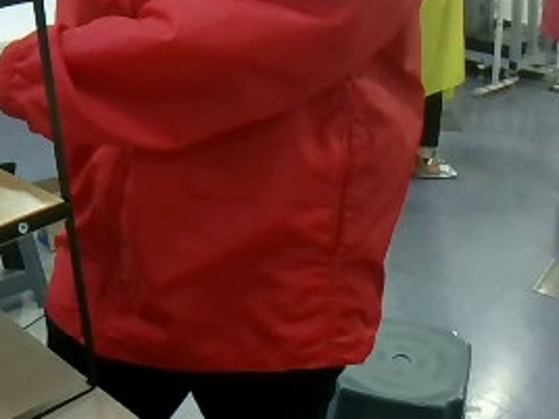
Measured from the camera, the point at (397, 272) is two hundred forty-seven centimetres away.
Of the stool at pixel (409, 388) and the red jacket at pixel (263, 76), the lower depth value goes to the red jacket.
The z-distance from the camera to the point at (251, 67) is forty-nine centimetres.
The range from the camera to the point at (482, 234) is two hundred seventy-three centimetres.
The image puts the point at (539, 92) at a depth of four hundred fifty-two centimetres.
The range from the camera to the point at (203, 317) is sixty-four centimetres.
Looking through the camera, the point at (322, 109) is about fifty-seven centimetres away.
Seen from the camera, the point at (209, 261) lies at a depth of sixty-one centimetres.
